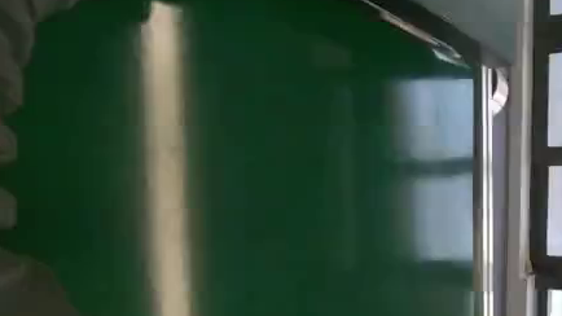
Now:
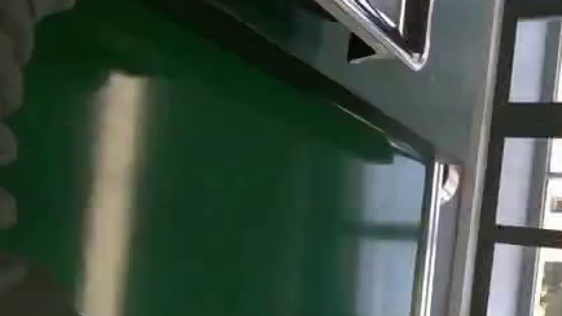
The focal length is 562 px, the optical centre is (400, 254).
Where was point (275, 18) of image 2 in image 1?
out of view
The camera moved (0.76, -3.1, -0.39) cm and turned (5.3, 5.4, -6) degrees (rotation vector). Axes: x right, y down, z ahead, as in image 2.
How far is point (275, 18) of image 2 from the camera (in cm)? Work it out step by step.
Match in image 1: out of view, so can't triangulate
Depth ≈ 37.4 cm
